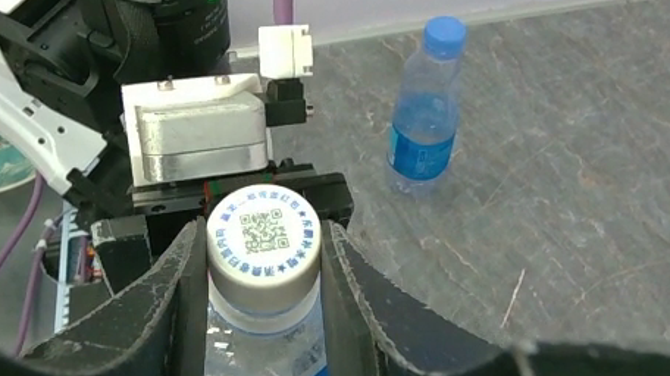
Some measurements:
(1) gripper aperture needed for the blue cap seen at (x=442, y=34) (inches)?
Solution: 1.3
(2) Find the distance between the white cap seen at (x=265, y=234) and the camera. (Unit: inches)
Solution: 5.4
(3) Between the white cap seen at (x=265, y=234) and the blue cap seen at (x=442, y=34), what's the distance (inches)?
Solution: 14.2
